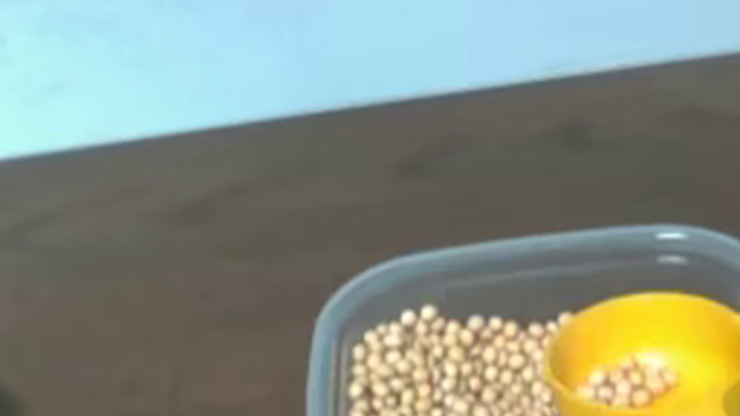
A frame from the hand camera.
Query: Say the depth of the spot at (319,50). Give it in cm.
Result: 61.9
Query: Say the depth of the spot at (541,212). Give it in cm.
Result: 49.5
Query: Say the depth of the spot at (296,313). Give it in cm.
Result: 45.5
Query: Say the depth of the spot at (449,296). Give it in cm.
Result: 34.4
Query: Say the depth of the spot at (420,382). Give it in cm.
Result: 32.2
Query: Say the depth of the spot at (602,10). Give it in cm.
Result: 60.6
